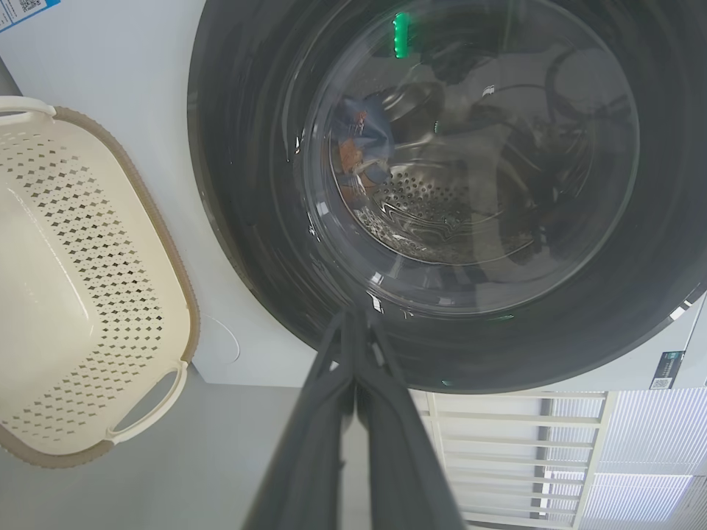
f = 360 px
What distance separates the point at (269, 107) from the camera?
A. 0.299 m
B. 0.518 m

A.

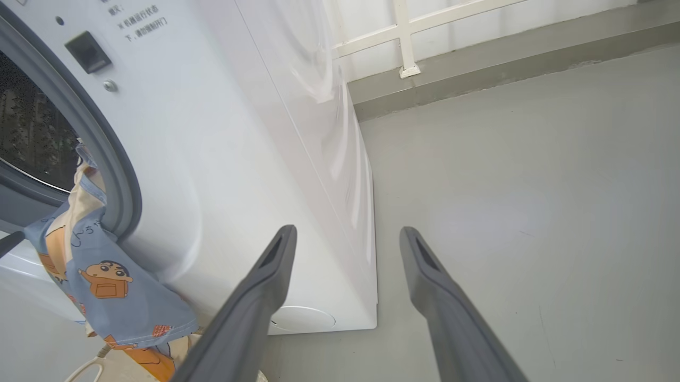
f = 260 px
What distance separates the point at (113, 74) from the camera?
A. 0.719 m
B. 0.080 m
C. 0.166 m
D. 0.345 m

C.

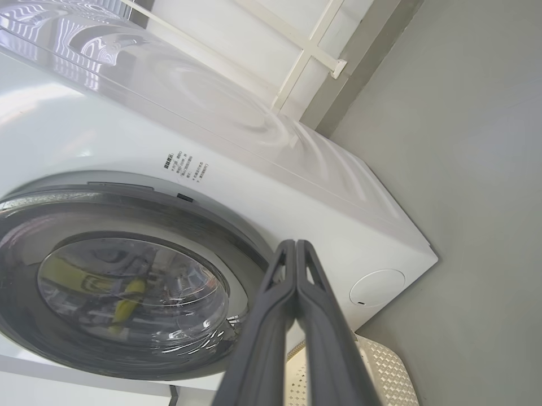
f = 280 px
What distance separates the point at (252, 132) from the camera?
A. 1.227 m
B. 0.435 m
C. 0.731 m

B.

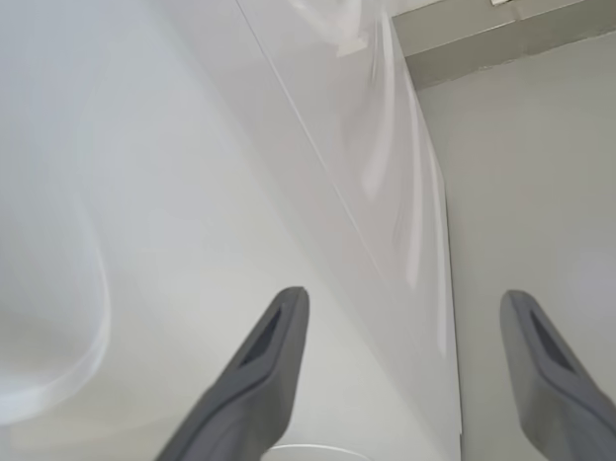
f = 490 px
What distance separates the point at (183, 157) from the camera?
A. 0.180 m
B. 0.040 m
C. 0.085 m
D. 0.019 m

A.

